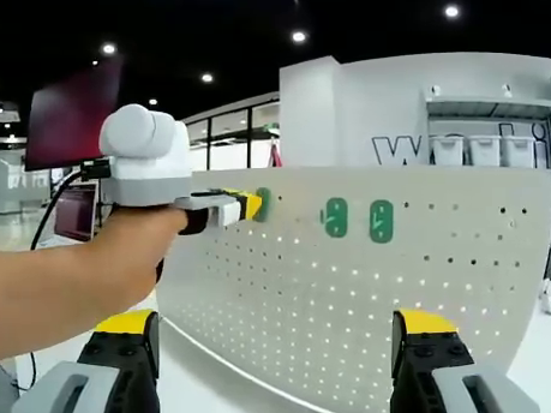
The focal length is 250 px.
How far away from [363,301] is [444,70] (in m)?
2.808

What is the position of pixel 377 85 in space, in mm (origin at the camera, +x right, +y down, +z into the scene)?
(1124, -1315, 2400)

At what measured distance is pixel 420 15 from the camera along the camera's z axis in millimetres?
1828

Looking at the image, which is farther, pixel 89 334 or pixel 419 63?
pixel 419 63

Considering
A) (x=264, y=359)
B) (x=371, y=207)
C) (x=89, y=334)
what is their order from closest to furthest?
(x=371, y=207)
(x=264, y=359)
(x=89, y=334)

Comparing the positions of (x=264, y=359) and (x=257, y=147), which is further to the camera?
(x=257, y=147)

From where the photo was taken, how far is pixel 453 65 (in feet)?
6.117

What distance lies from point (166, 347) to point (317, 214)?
448 mm

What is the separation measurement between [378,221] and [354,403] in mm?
269

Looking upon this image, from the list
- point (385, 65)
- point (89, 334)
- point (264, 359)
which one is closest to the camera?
point (264, 359)

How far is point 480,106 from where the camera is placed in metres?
1.483

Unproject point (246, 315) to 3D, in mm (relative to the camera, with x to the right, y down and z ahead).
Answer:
(-46, 174, 378)

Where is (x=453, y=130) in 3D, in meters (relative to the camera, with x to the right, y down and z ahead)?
(1.761, -0.735, 1.981)

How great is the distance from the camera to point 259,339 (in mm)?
365

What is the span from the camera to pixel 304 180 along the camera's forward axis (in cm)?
29.7

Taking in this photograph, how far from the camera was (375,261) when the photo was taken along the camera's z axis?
25.1cm

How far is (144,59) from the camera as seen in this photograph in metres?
3.149

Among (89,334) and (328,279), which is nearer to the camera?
(328,279)

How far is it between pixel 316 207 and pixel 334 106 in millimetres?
2521

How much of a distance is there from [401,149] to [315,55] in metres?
1.681

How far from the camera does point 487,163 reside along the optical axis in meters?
1.431

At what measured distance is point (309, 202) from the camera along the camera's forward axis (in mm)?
296

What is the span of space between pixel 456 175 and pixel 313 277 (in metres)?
0.199
